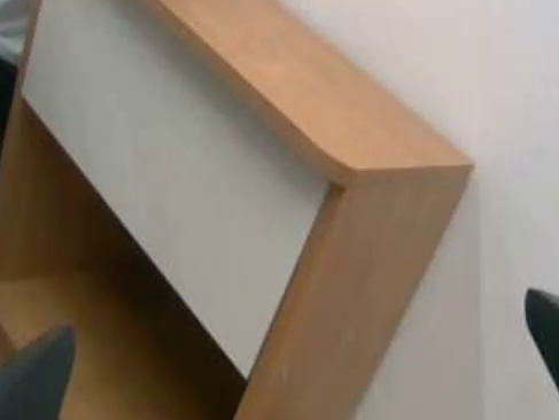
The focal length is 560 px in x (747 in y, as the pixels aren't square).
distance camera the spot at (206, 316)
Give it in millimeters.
476 mm

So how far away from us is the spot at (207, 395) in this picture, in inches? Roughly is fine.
30 in

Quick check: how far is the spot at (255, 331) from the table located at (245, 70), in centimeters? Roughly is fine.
15 cm

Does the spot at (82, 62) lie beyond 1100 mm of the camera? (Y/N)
N

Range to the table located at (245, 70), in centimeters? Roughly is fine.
44 cm

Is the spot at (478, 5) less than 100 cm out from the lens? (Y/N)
Y

